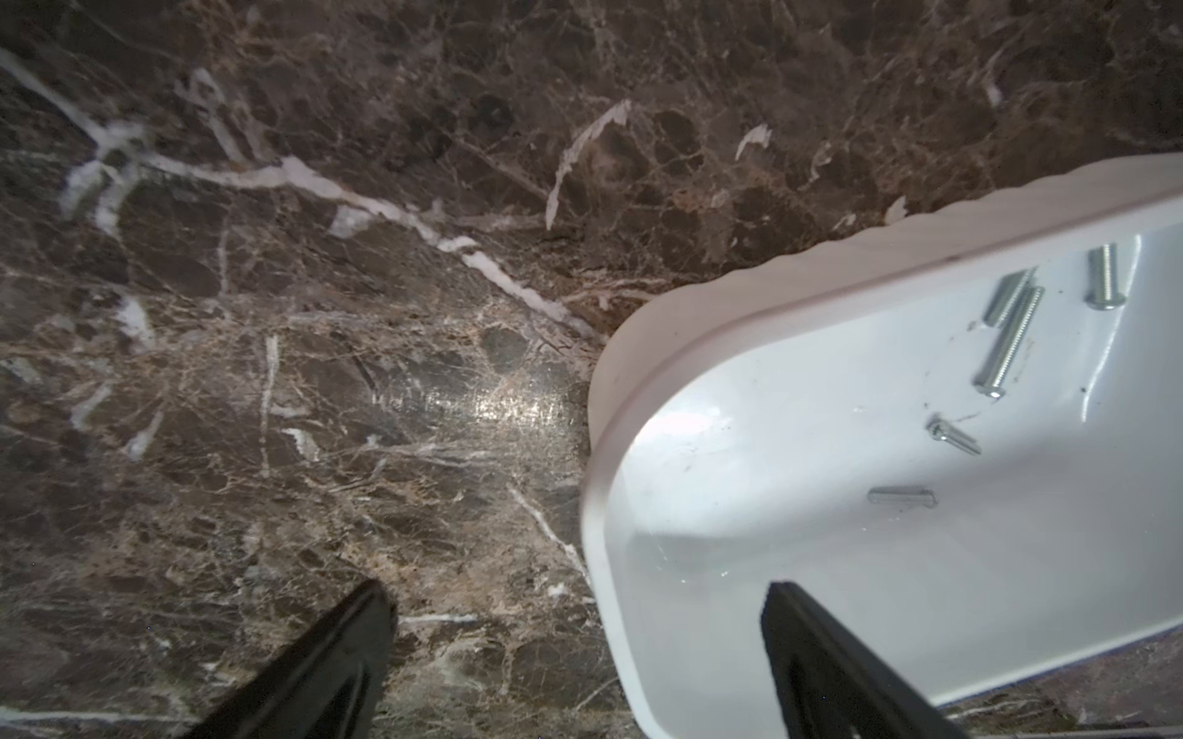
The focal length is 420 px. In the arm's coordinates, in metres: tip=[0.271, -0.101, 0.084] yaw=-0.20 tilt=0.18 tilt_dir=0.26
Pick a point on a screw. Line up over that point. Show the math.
Screw: pixel (992, 378)
Where the gripper would land: (547, 431)
Gap right in the image ≈ 0.190 m
Gap up in the image ≈ 0.011 m
Image right, in the arm's axes = (cos(yaw), sin(yaw)) = (cos(-0.20), sin(-0.20)) = (0.980, -0.199)
Image up, in the arm's axes = (-sin(yaw), cos(yaw)) = (0.199, 0.980)
Move = gap right · image right + gap up · image up = 0.190 · (0.980, -0.199) + 0.011 · (0.199, 0.980) = (0.188, -0.027) m
New position = tip + move = (0.271, -0.101) + (0.188, -0.027) = (0.459, -0.128) m
Distance to move = √(0.188² + (-0.027)²) = 0.190 m
Already lined up (within 0.02 m)? 0.190 ≥ 0.02, so no
